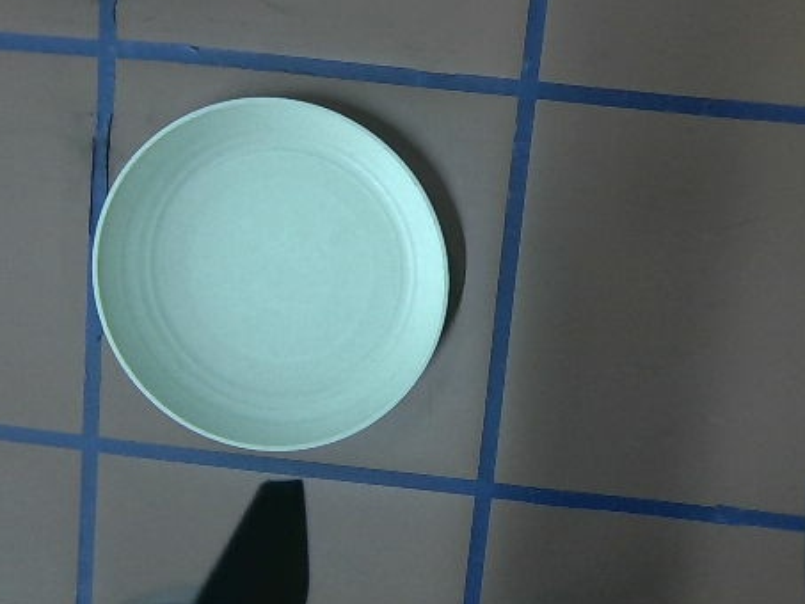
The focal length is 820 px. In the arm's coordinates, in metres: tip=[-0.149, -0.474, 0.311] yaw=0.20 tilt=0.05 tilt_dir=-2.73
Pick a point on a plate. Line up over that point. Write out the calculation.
Plate: pixel (272, 260)
Going straight down, the gripper lands at: (536, 237)
Offset right in the image ≈ -0.154 m
Offset up in the image ≈ -0.014 m
Image right, in the arm's axes = (cos(yaw), sin(yaw)) = (cos(0.20), sin(0.20)) = (0.980, 0.199)
Image up, in the arm's axes = (-sin(yaw), cos(yaw)) = (-0.199, 0.980)
Move = offset right · image right + offset up · image up = -0.154 · (0.980, 0.199) + (-0.014) · (-0.199, 0.980) = (-0.148, -0.044) m
Goal = tip + move = (-0.149, -0.474) + (-0.148, -0.044) = (-0.297, -0.518) m
Distance to move = √((-0.148)² + (-0.044)²) = 0.154 m
Already lined up (within 0.02 m)? 0.154 ≥ 0.02, so no
